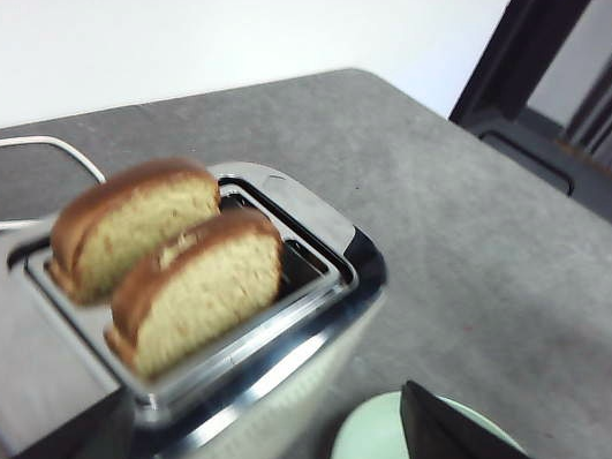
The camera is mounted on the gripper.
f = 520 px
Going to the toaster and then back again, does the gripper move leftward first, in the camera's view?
Yes
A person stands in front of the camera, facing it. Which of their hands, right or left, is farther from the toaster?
Left
